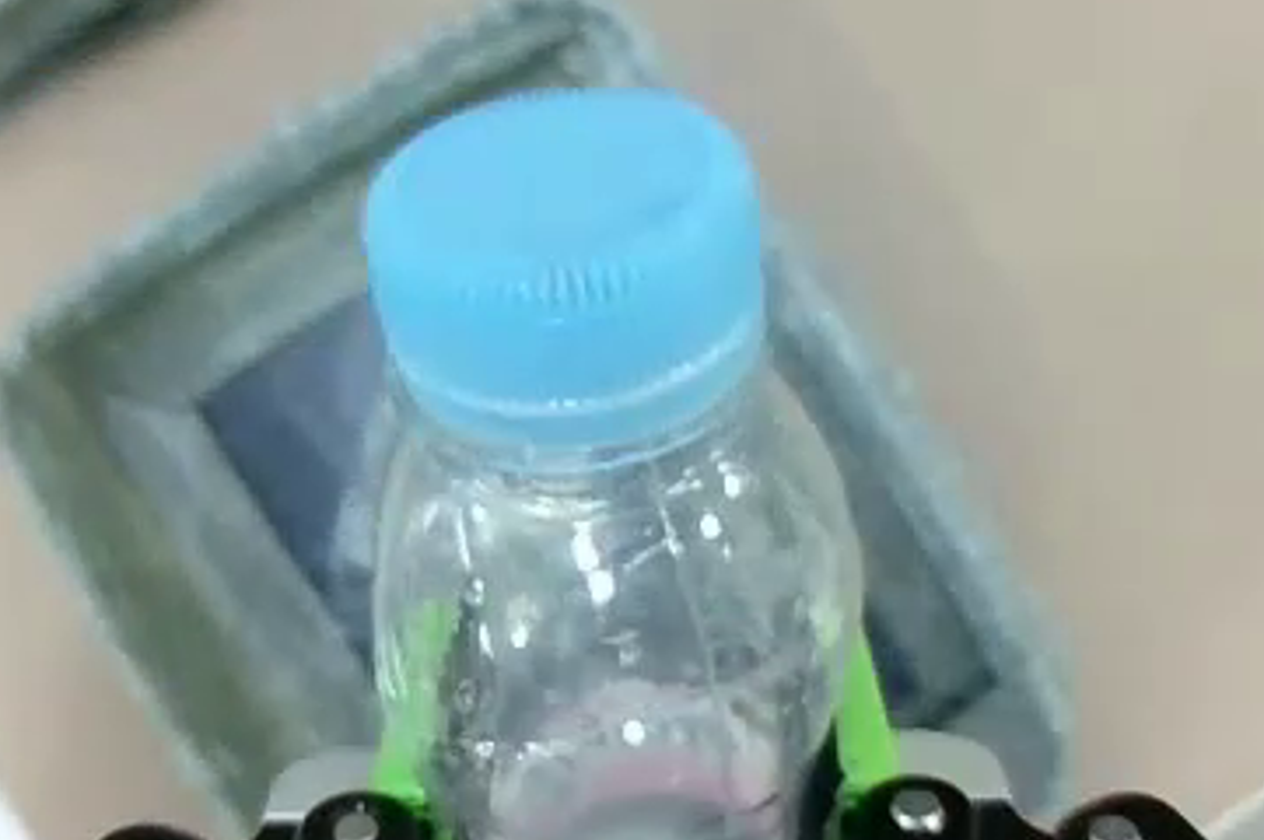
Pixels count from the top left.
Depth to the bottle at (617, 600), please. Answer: 4 in, roughly.
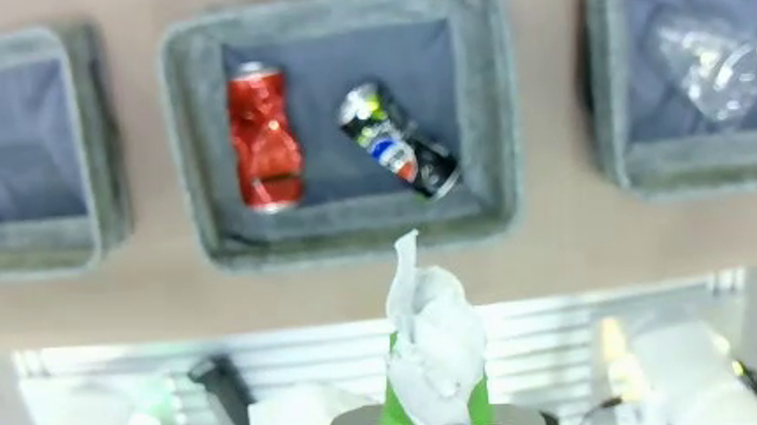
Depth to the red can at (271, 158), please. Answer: 22 in, roughly.
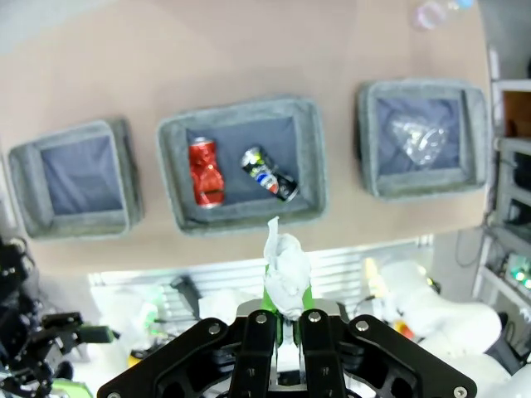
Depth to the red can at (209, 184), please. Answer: 22 in, roughly.
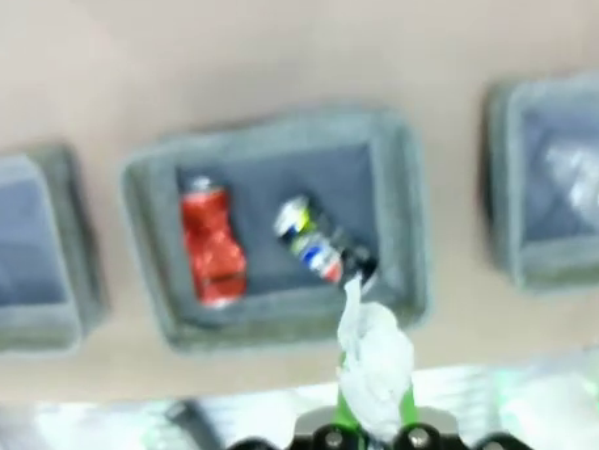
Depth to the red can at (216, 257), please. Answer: 19 in, roughly.
